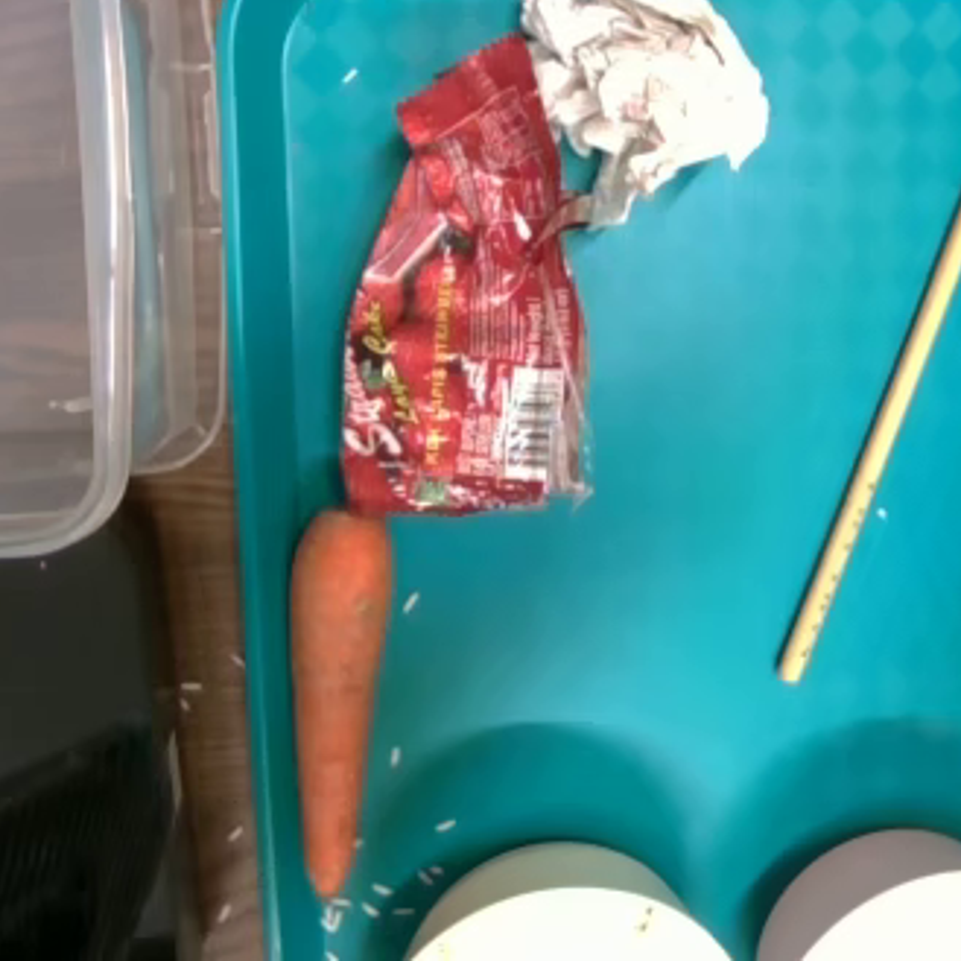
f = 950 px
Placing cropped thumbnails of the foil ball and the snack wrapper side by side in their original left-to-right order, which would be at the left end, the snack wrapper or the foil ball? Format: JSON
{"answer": "the snack wrapper"}
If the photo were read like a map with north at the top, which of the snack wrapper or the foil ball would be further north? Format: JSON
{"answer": "the foil ball"}
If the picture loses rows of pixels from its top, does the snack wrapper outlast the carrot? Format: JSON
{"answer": "no"}
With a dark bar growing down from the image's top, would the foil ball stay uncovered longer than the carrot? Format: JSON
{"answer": "no"}
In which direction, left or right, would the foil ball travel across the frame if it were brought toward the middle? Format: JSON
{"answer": "left"}
